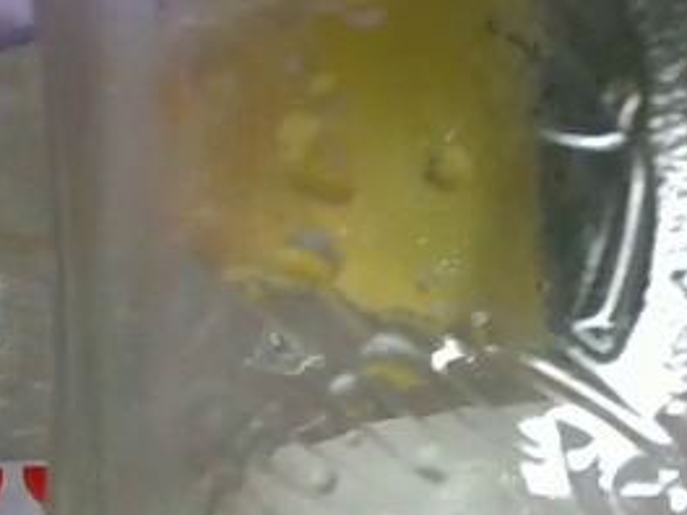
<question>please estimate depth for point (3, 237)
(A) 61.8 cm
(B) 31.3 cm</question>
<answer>A</answer>
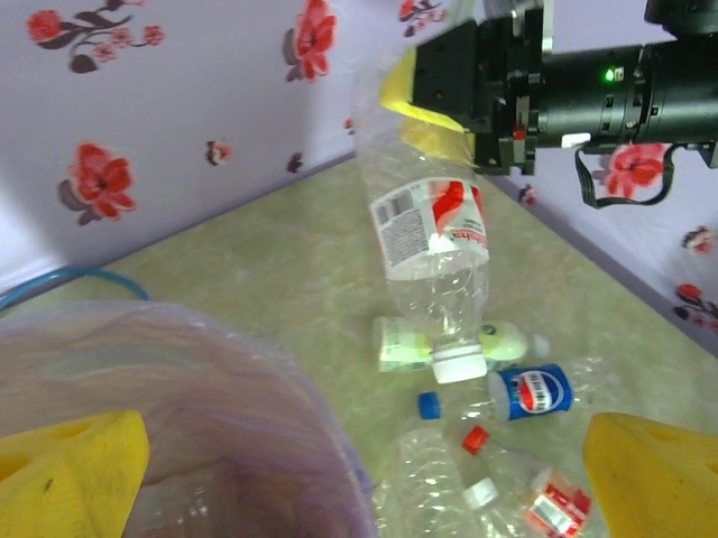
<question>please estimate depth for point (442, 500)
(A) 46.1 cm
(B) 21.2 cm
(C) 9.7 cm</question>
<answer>A</answer>
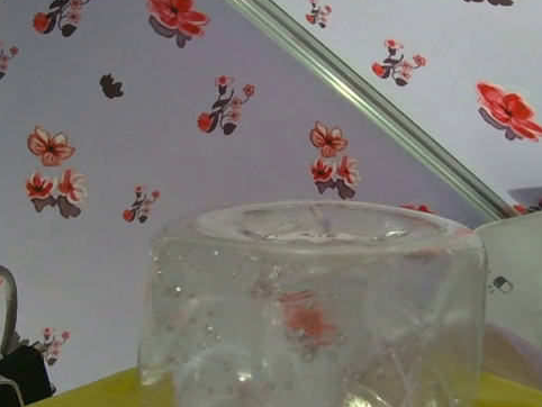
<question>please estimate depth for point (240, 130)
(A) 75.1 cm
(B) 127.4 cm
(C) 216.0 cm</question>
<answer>A</answer>
